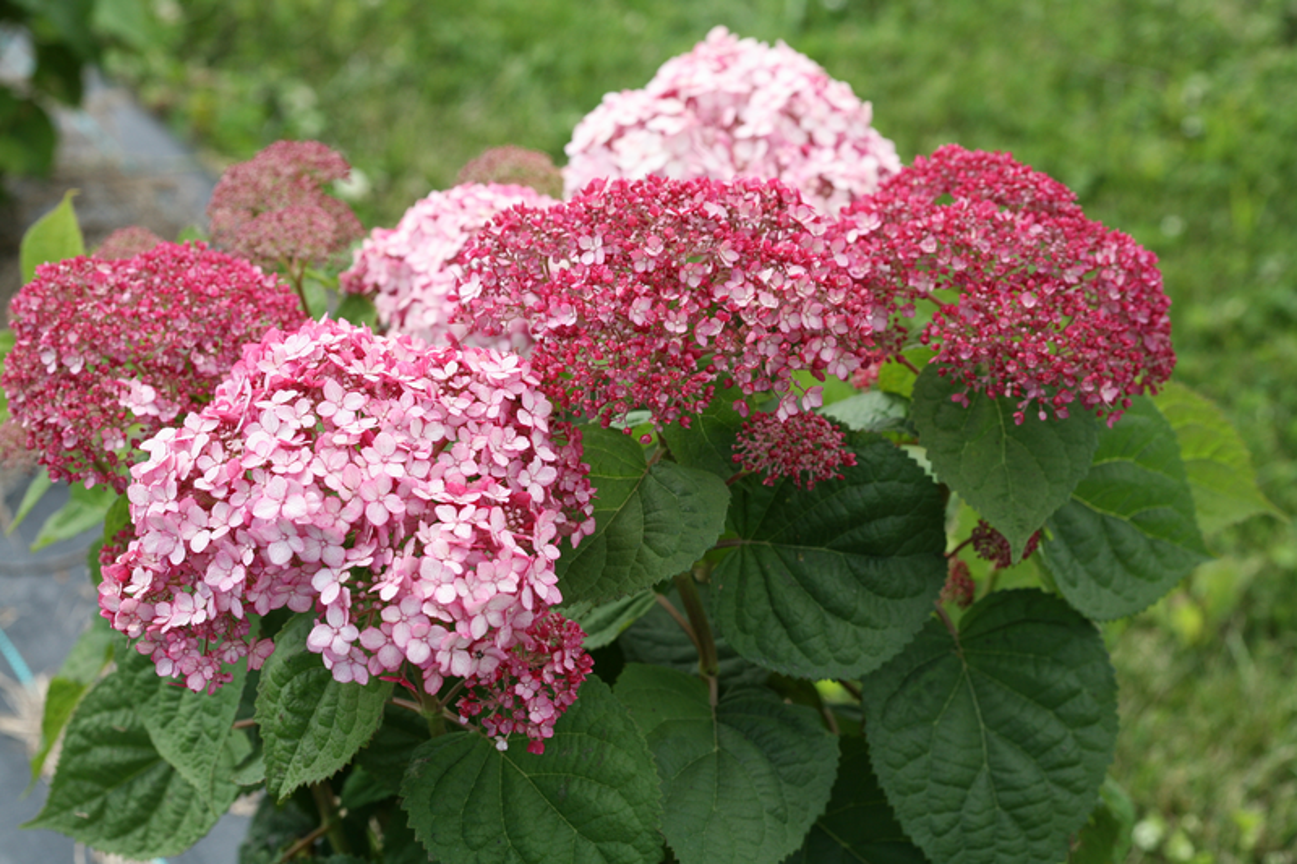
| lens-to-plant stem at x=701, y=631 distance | 62.0 cm. |
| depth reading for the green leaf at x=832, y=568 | 58.7 cm. |
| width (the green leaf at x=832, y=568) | 8.5 cm. |
